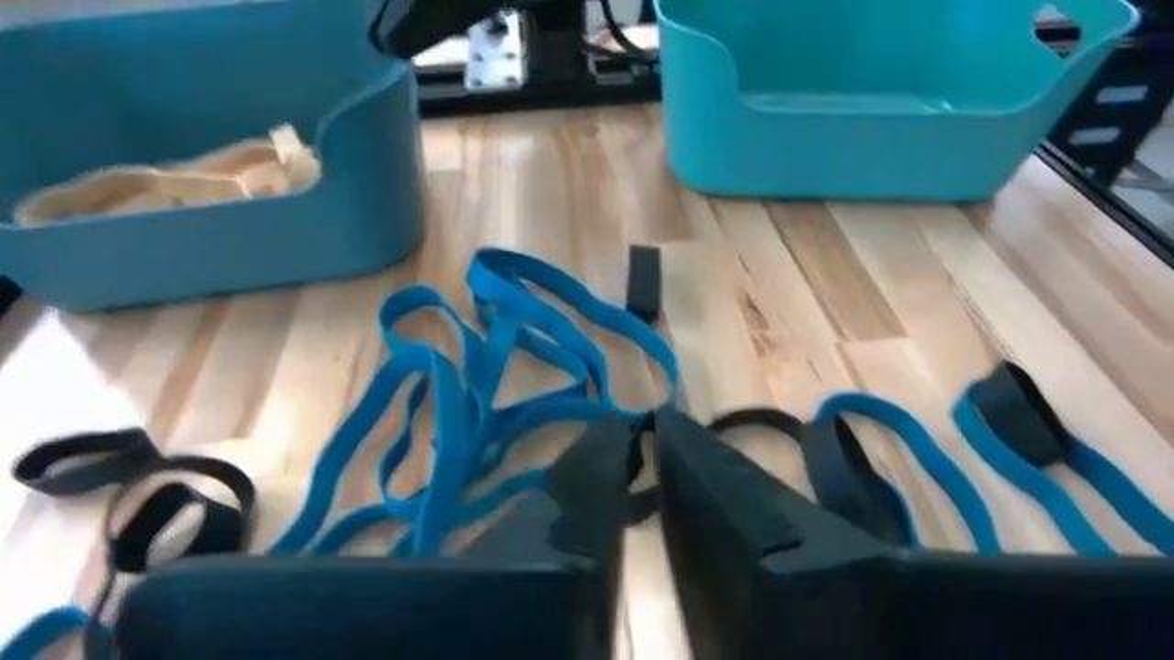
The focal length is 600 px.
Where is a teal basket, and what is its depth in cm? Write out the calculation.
Pixel: (809, 127)
Edges: (664, 100), (1074, 100)
Apparent size = 1074 - 664 = 410 px
Physical size: about 24.4 cm
Depth = focal length * physical size / apparent size = 600 * 24.4 / 410 = 35.7 cm
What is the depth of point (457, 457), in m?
0.250
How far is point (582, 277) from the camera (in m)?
0.375
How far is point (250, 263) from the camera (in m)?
0.357
